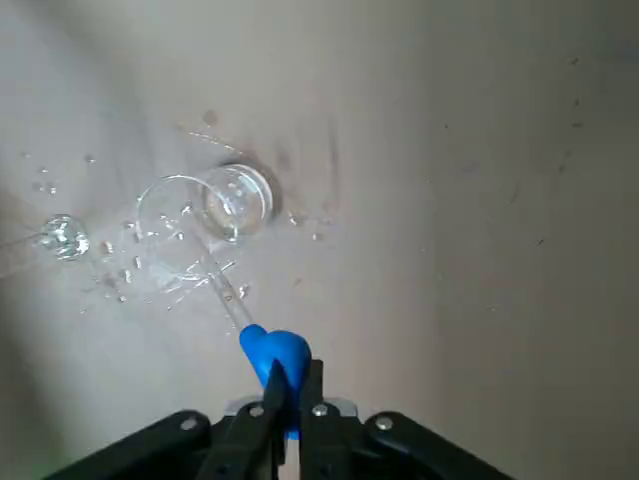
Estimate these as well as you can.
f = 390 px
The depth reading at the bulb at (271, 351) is 0.151 meters.
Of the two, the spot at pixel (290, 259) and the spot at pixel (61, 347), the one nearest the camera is the spot at pixel (290, 259).
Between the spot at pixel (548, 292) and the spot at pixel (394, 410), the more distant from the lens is the spot at pixel (394, 410).
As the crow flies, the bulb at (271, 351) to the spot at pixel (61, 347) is 0.535 meters.
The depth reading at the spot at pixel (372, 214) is 0.420 meters.
